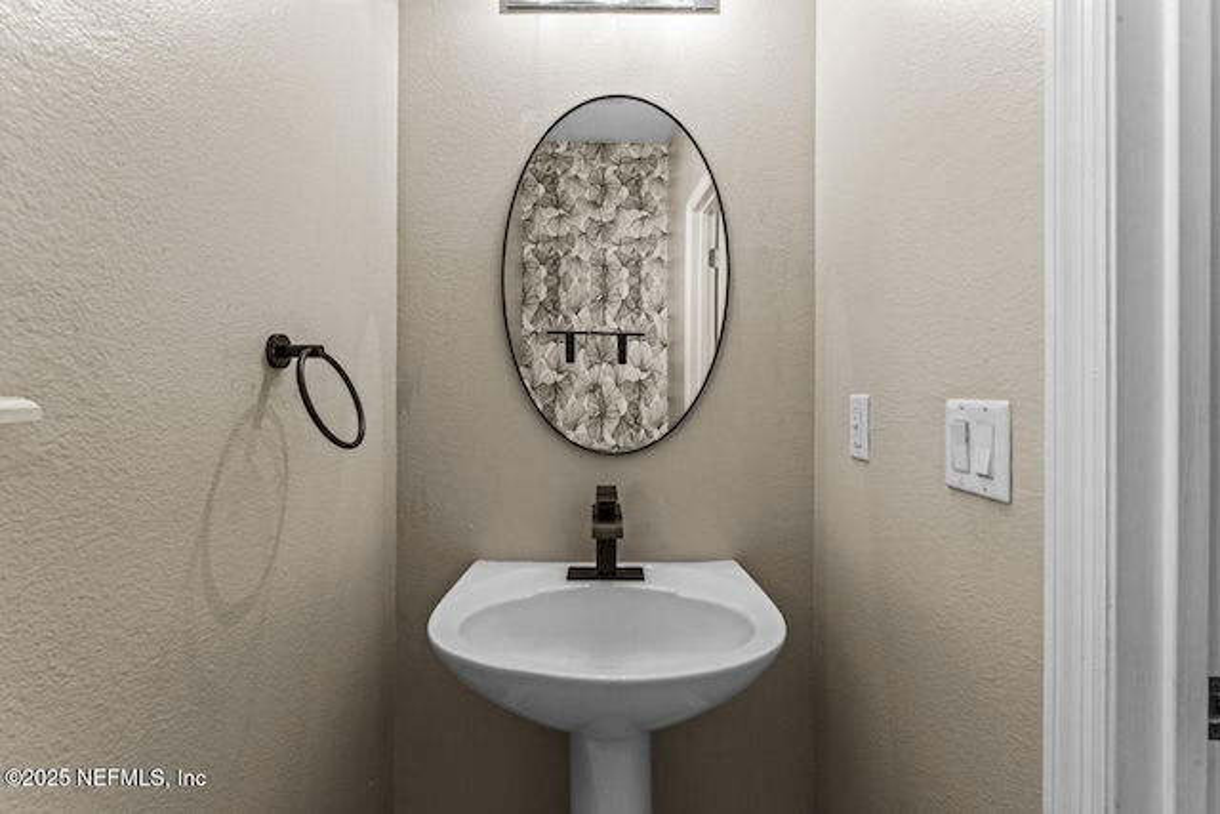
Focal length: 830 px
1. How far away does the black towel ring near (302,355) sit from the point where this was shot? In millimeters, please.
1110 mm
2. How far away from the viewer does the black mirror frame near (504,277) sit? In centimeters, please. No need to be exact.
164 cm
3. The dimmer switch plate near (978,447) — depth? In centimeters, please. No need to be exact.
103 cm
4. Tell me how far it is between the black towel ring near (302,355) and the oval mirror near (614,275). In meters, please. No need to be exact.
0.71 m
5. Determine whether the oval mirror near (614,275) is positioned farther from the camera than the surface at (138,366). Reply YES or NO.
YES
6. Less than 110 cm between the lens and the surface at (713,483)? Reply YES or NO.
NO
